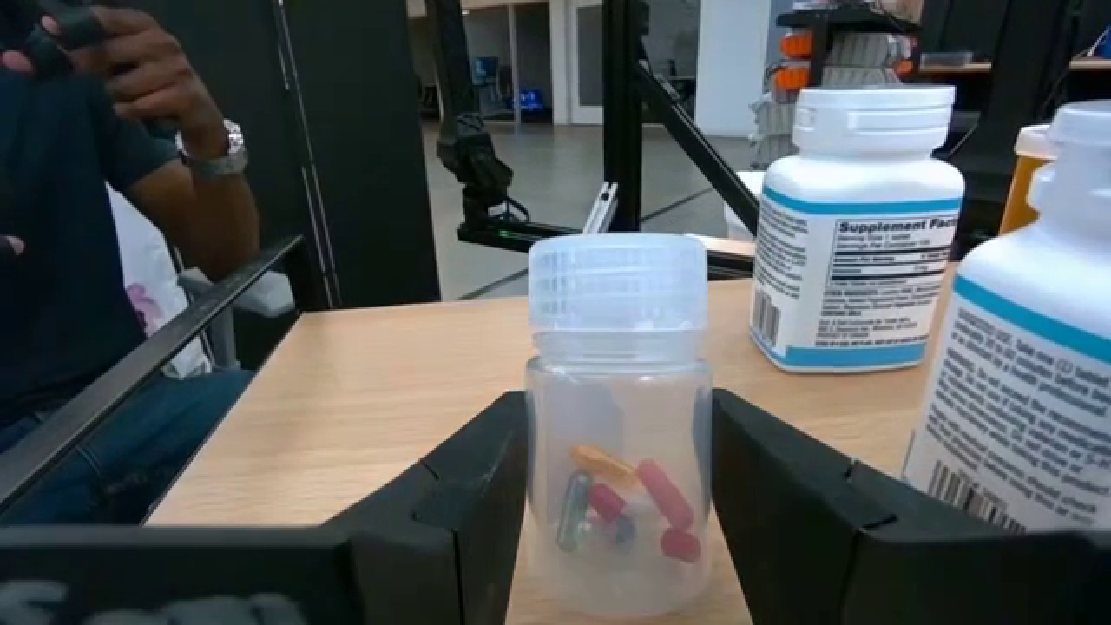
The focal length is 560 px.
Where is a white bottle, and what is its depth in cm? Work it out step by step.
Pixel: (861, 198)
Edges: (848, 370), (871, 88)
Size in pixels = sqrt((871 - 848)^2 + (370 - 88)^2) = 283 px
Real size: about 8.0 cm
Distance = focal length * real size / size in pixels = 560 * 8.0 / 283 = 15.8 cm
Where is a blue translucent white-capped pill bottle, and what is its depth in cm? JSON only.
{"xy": [618, 370], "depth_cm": 8.7}
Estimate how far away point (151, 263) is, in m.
1.65
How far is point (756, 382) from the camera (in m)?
0.17
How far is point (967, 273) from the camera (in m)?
0.10
